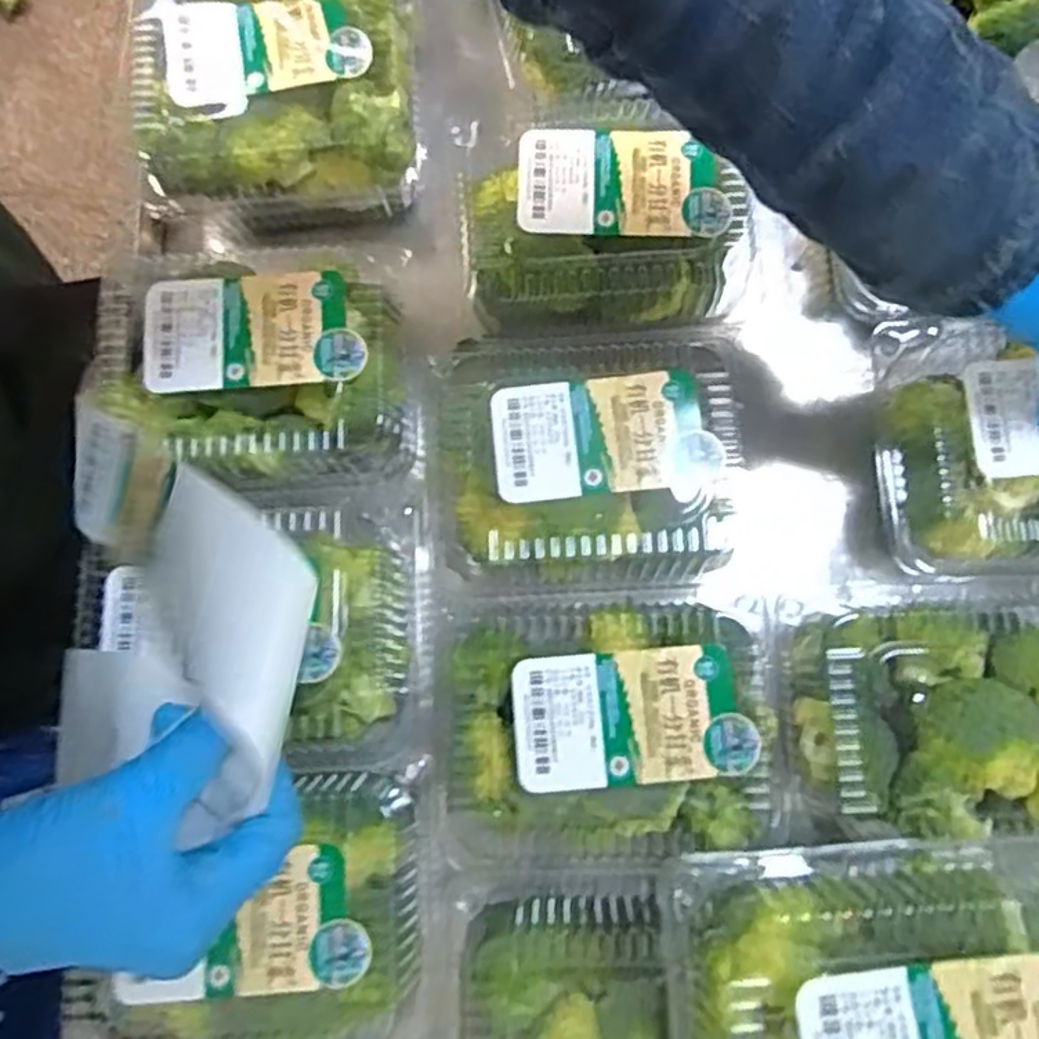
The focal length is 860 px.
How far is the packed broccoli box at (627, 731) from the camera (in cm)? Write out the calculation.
Opposite edges: (439, 733), (776, 733)
Actual size ≈ 16.8 cm
Apparent size = 776 - 439 = 337 px
Depth = focal length × actual size / apparent size = 860 × 16.8 / 337 = 42.9 cm
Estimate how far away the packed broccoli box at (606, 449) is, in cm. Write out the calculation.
Opposite edges: (434, 464), (741, 464)
Actual size ≈ 16.1 cm
Apparent size = 741 - 434 = 307 px
Depth = focal length × actual size / apparent size = 860 × 16.1 / 307 = 45.1 cm
